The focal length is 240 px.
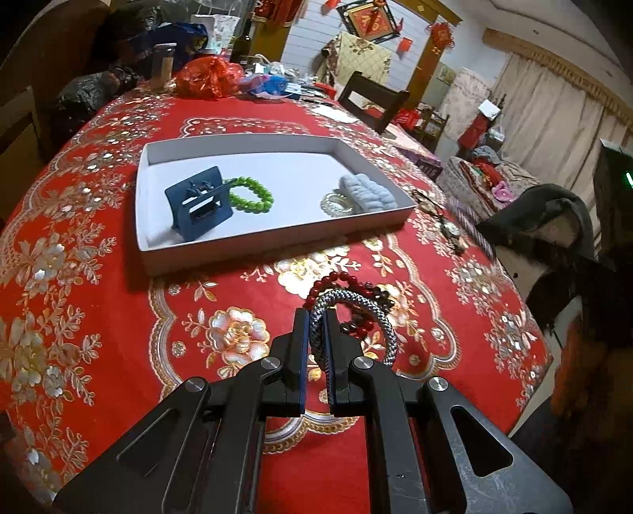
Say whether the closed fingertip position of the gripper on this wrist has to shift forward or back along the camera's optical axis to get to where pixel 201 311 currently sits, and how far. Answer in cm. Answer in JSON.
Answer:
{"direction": "forward", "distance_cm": 4.1}

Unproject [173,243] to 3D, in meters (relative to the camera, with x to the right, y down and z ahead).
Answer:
(-0.131, -0.014, 0.202)

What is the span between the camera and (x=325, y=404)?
0.152 metres

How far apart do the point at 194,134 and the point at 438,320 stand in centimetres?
47.9

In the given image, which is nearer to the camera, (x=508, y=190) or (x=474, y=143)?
(x=508, y=190)

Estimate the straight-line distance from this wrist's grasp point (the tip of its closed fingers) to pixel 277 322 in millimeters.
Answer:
64

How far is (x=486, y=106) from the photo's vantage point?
87.18 inches

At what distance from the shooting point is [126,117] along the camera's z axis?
37.3cm

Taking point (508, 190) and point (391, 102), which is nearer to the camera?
point (391, 102)

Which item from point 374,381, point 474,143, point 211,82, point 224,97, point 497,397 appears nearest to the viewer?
point 374,381

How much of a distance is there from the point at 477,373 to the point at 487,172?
303.7 cm

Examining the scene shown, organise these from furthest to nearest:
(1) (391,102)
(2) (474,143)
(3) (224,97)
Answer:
(2) (474,143) > (1) (391,102) > (3) (224,97)

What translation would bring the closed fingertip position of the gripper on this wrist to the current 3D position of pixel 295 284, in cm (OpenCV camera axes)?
(-1.5, -1.2, 8.6)

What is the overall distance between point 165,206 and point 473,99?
3943 millimetres

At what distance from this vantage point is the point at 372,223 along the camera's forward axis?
0.291 m

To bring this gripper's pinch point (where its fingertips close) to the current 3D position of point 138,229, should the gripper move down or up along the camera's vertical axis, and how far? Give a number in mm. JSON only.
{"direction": "up", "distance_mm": 59}

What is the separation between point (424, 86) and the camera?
262.5 cm

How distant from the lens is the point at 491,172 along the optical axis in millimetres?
2247

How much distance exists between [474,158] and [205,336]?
137.50 inches

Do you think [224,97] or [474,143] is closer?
[224,97]

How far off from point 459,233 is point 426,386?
379 mm

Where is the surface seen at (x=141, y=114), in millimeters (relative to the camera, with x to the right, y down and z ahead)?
(-406, -342, 394)

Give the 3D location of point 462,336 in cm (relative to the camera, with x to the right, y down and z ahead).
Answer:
(17.0, 8.9, 22.9)

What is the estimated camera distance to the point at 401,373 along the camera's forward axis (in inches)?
7.22

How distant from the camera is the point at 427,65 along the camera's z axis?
2347mm

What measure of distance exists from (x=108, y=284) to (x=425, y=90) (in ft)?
13.138

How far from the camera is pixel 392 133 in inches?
80.73
